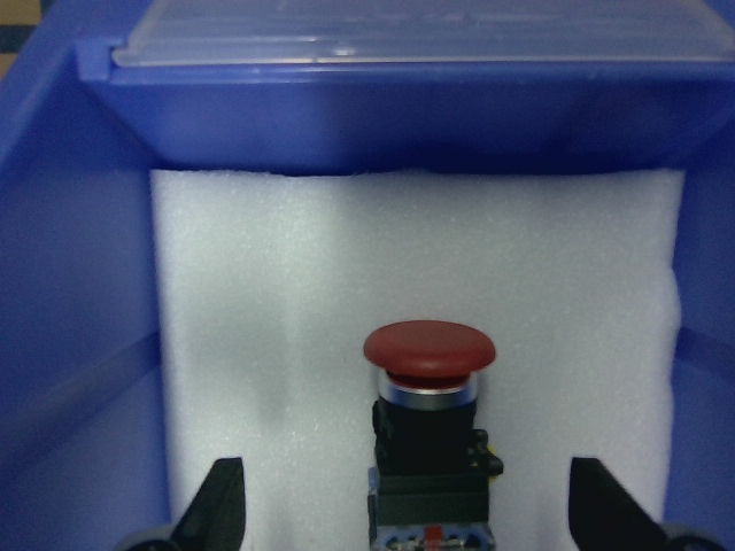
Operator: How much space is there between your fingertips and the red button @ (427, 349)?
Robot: approx. 1.6 inches
